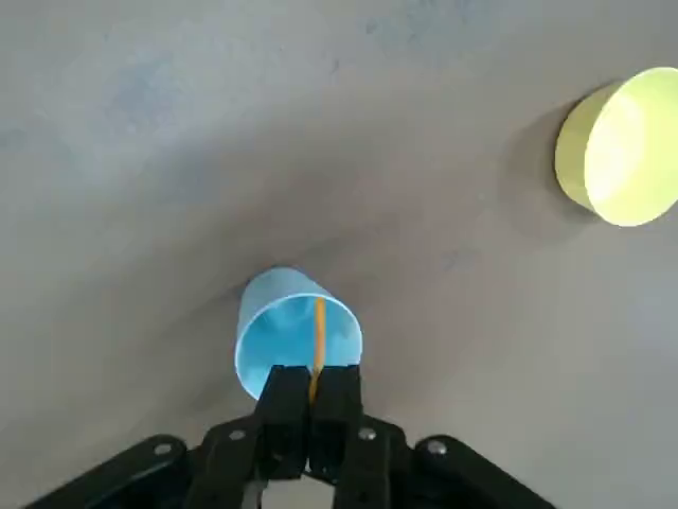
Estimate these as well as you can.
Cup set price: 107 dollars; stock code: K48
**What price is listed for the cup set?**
107 dollars

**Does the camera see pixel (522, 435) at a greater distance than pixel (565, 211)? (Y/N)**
Y

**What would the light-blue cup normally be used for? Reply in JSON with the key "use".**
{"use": "holding drinks"}

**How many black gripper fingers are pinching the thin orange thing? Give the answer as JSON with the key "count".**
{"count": 2}

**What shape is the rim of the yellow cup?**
Round

